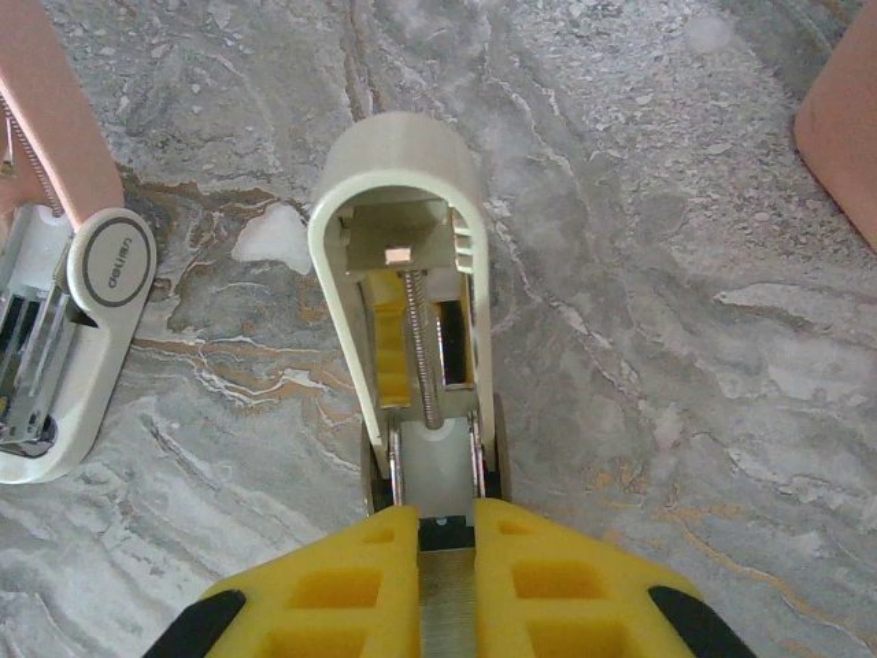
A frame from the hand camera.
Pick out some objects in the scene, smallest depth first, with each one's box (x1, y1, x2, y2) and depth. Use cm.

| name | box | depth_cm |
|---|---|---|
| pink plastic object | [0, 0, 123, 229] | 10.6 |
| pink and white stapler | [0, 0, 156, 484] | 11.2 |
| pink plastic object | [795, 0, 877, 248] | 11.4 |

